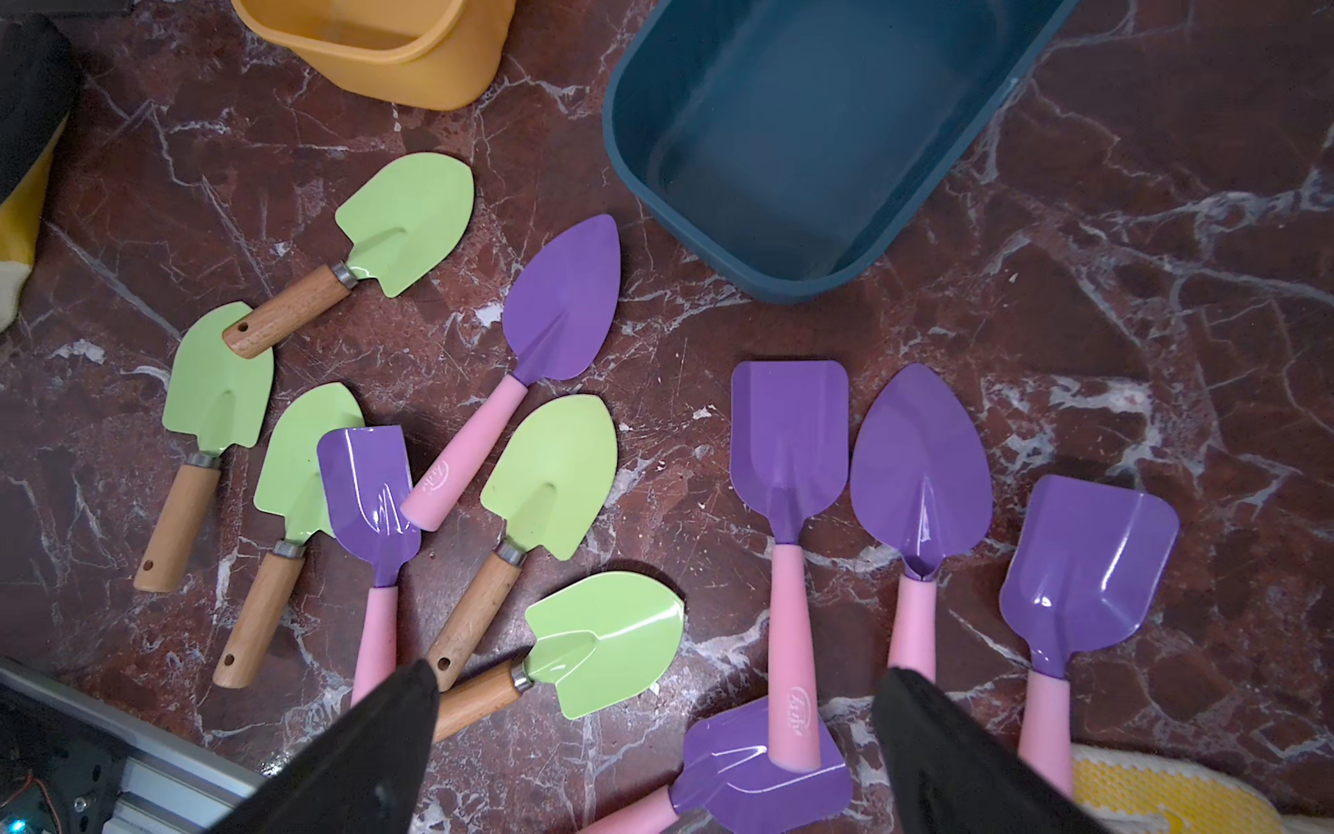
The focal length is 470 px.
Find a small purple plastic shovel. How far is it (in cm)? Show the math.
Pixel: (1100, 534)
Opposite edges: (1020, 733), (1115, 487)
Span in pixels = sqrt((1115 - 1020)^2 + (733 - 487)^2) = 264 px
Physical span: about 13.3 cm
Depth = focal length * physical span / span in pixels = 470 * 13.3 / 264 = 23.7 cm
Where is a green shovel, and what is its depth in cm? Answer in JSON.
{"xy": [289, 493], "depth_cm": 33.1}
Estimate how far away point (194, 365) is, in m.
0.343
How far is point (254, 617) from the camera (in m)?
0.308
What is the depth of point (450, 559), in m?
0.318
